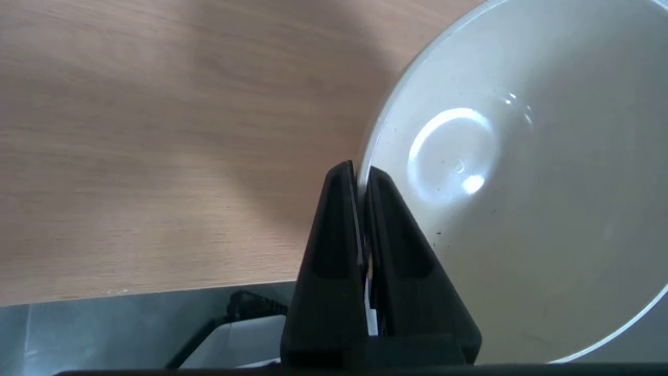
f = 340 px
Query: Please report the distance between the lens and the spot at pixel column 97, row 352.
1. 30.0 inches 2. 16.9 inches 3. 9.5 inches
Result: 1
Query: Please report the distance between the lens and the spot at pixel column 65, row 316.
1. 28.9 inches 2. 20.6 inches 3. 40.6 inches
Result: 1
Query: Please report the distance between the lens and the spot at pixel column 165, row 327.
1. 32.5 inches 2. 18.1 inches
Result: 1
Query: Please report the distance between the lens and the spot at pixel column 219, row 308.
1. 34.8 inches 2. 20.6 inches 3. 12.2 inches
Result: 1
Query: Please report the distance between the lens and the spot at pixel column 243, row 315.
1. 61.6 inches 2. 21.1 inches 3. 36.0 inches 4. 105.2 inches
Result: 3
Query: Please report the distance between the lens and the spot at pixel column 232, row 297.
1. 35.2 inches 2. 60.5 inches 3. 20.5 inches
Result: 1
